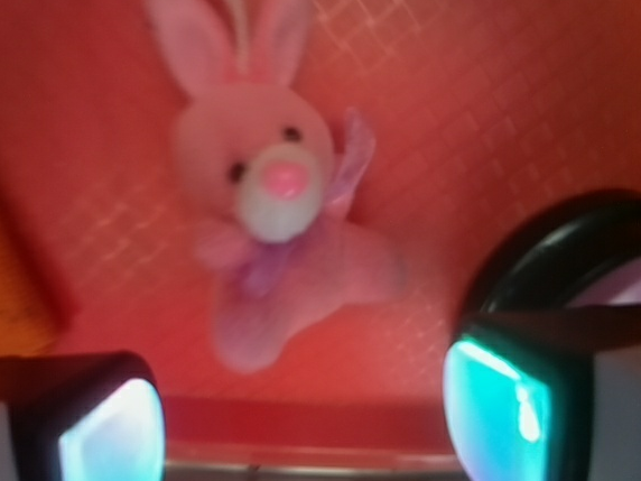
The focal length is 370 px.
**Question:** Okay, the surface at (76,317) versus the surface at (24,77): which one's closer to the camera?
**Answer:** The surface at (24,77)

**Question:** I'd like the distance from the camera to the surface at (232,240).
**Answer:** 2.7 inches

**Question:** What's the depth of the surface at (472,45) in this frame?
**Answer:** 3.3 inches

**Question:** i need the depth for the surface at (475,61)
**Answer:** 3.4 inches

